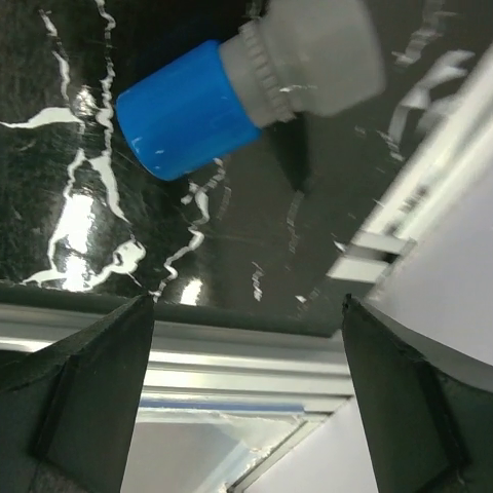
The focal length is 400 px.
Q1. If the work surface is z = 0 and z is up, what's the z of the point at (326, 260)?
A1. 0.0 centimeters

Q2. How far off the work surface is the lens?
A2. 12.1 centimeters

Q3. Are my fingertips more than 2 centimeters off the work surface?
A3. Yes

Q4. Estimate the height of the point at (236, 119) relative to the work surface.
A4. 2.7 centimeters

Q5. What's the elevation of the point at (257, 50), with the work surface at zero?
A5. 2.4 centimeters

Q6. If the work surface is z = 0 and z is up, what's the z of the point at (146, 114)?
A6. 2.2 centimeters

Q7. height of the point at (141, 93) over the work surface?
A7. 1.7 centimeters

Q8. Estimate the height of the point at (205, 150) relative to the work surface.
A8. 2.6 centimeters

